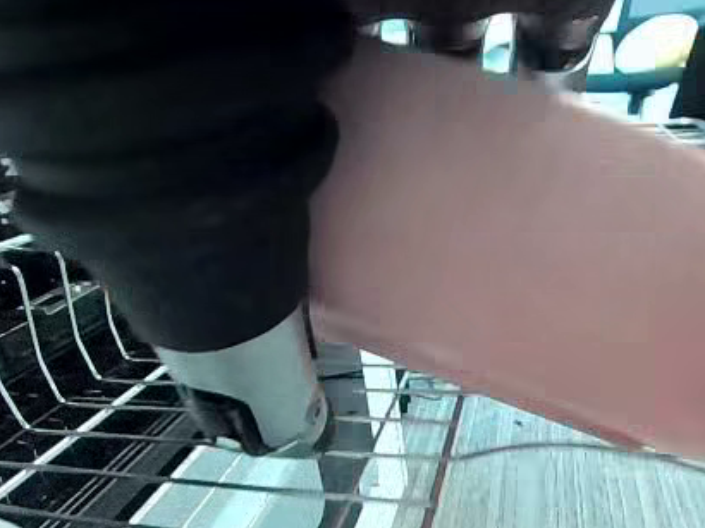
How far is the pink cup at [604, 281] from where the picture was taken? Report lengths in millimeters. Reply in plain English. In this image, the depth of the pink cup at [604, 281] is roughly 71 millimeters.
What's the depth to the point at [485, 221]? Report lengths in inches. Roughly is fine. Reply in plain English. The estimated depth of the point at [485, 221] from the camera is 3 inches.
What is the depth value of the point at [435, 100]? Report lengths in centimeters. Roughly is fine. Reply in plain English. The depth of the point at [435, 100] is 7 centimeters.
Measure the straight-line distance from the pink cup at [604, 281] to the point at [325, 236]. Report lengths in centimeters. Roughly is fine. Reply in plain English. The pink cup at [604, 281] and the point at [325, 236] sit about 4 centimeters from each other.
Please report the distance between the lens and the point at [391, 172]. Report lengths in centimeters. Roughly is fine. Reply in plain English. The point at [391, 172] appears at a camera distance of 7 centimeters.
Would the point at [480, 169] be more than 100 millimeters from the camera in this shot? no
